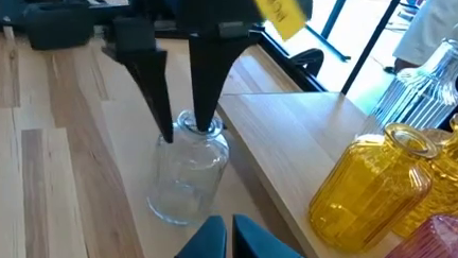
Question: Suppose the yellow vase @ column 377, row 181 gets bumped leftward in the photo. Does that move it toward the centre?
Answer: yes

Question: Would a gripper nudging the yellow vase straight to the image's vertical midline push it right or left?
Answer: left

